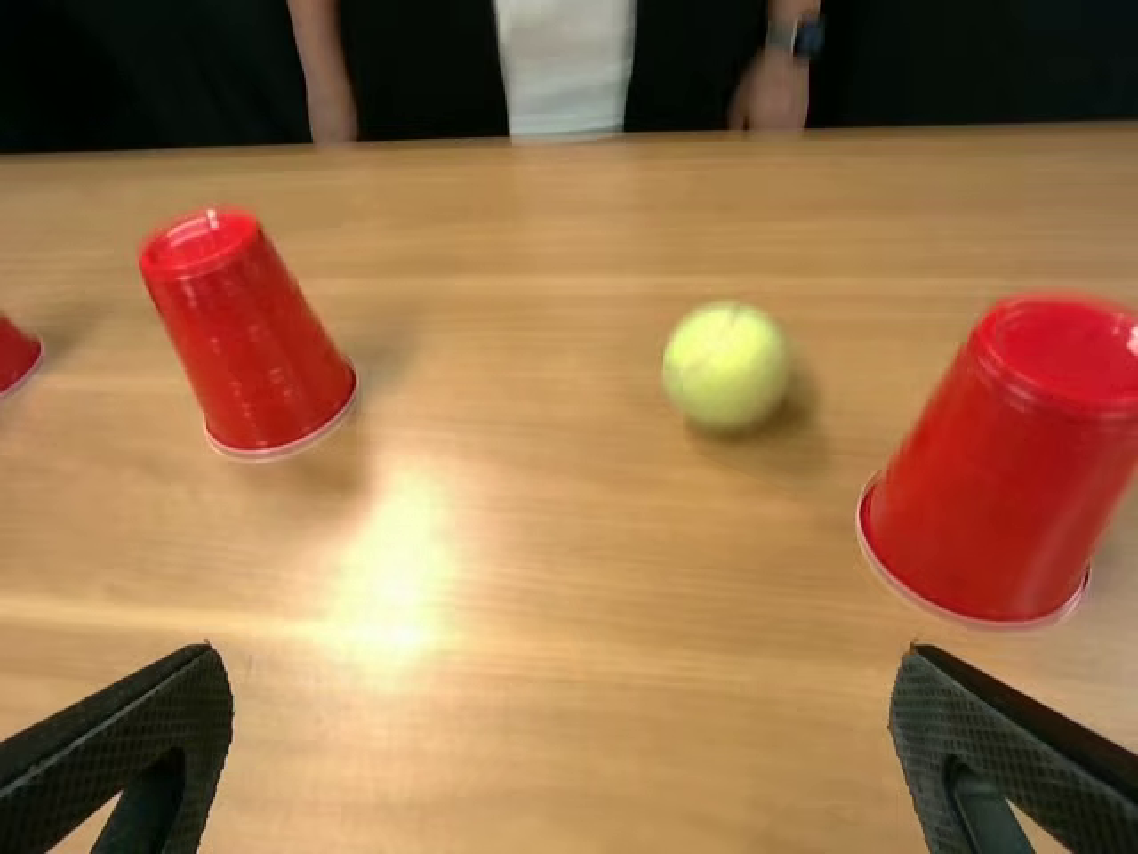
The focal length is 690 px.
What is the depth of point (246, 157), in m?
0.696
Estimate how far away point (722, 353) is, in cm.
33.8
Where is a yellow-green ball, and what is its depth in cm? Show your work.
Location: (724, 356)
Opposite edges: (727, 303), (727, 431)
Apparent span = 431 - 303 = 128 px
True span ≈ 6.6 cm
Depth = focal length · true span / apparent span = 690 · 6.6 / 128 = 35.6 cm
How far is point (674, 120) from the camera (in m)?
0.696
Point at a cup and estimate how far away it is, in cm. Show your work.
Location: (982, 523)
Opposite edges: (943, 614), (1075, 297)
Apparent span = √((1075 - 943)² + (614 - 297)²) = 343 px
True span ≈ 13.7 cm
Depth = focal length · true span / apparent span = 690 · 13.7 / 343 = 27.6 cm
